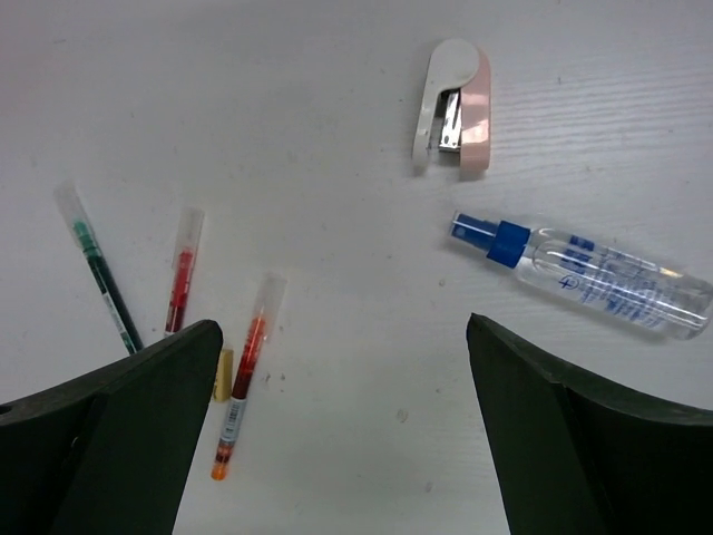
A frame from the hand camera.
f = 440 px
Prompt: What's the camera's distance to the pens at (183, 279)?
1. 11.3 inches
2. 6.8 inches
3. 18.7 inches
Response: 1

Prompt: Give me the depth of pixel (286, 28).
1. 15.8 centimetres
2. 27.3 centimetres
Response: 2

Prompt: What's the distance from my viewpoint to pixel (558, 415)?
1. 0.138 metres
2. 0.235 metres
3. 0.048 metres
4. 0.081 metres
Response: 4

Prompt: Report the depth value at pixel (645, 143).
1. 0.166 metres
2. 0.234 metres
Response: 2

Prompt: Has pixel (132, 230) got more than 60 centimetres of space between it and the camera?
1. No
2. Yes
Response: 1

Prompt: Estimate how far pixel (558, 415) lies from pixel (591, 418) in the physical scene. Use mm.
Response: 11 millimetres

